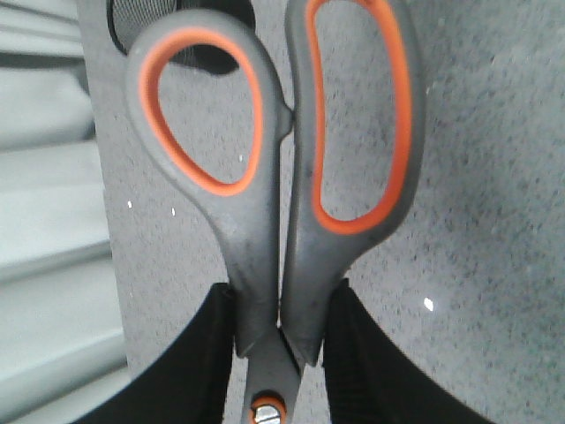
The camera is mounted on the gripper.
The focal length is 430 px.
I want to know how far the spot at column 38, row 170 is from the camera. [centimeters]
About 48.4 centimeters
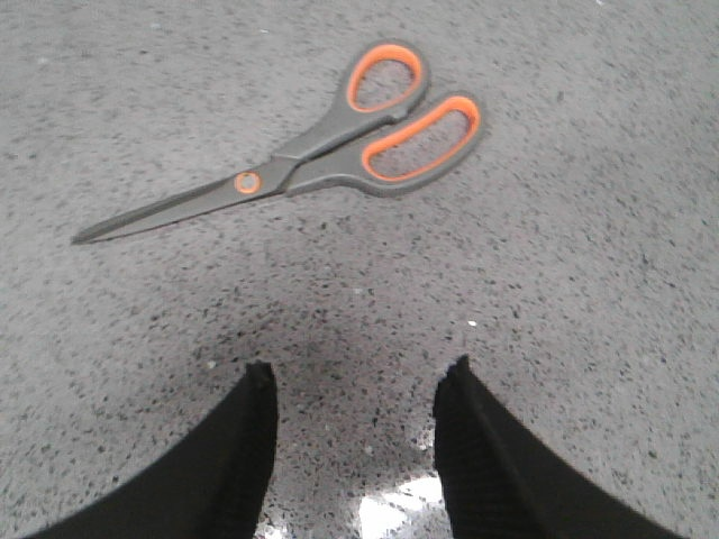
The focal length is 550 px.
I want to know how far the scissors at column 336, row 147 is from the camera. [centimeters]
About 27.2 centimeters
